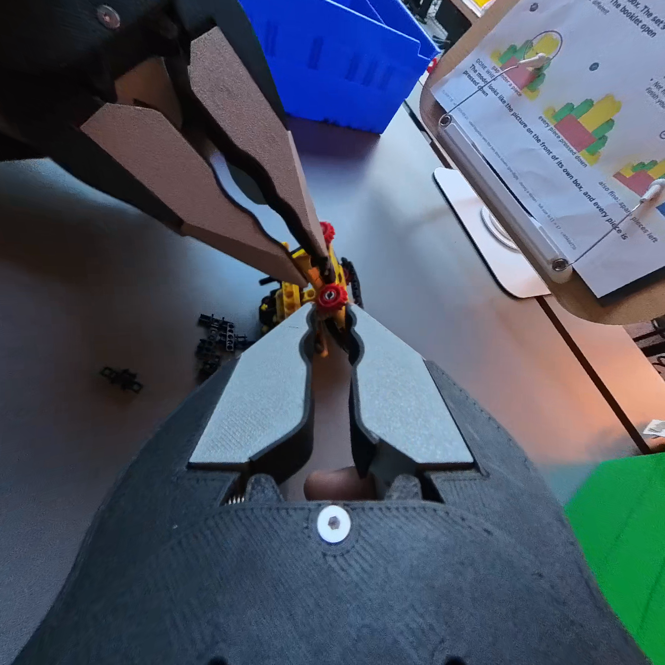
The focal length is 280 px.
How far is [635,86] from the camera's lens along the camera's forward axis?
23.6 centimetres

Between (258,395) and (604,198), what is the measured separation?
34.0 cm

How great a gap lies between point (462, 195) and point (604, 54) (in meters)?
0.17

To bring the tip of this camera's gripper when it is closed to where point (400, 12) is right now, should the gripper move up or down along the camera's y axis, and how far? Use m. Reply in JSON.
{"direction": "up", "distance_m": 0.377}

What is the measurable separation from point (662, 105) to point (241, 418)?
0.39m

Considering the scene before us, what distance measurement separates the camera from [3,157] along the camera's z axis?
0.15m

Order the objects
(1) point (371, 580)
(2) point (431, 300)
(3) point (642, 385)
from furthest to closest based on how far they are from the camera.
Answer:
1. (3) point (642, 385)
2. (2) point (431, 300)
3. (1) point (371, 580)

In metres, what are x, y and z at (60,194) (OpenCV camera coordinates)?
(-0.178, -0.090, 0.182)

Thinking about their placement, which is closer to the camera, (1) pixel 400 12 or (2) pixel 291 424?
(2) pixel 291 424

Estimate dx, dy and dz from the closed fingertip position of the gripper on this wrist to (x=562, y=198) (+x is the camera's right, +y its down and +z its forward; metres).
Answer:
(0.215, -0.111, 0.108)

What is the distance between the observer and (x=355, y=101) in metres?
0.33

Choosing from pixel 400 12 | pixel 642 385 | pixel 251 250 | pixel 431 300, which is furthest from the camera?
pixel 642 385

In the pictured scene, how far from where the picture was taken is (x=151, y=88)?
11.4 cm

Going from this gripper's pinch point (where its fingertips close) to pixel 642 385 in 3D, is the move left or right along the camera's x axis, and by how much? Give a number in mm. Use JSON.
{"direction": "right", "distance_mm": 411}

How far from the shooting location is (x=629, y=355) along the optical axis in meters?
0.39

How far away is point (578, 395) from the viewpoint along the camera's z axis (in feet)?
1.00

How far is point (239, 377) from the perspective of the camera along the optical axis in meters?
0.09

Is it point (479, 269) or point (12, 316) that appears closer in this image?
point (12, 316)

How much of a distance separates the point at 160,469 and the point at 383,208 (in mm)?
324

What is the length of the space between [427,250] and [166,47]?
0.27m

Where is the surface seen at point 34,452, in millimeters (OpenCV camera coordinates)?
(-135, 54, 126)

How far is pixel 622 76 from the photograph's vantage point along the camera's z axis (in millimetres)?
240

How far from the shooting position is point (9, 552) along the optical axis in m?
0.11

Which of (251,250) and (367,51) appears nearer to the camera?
(251,250)

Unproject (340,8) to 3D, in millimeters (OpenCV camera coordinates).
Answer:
(7, -286, 246)

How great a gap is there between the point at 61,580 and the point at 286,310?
5.83 inches

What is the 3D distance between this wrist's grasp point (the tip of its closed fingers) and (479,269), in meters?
0.27
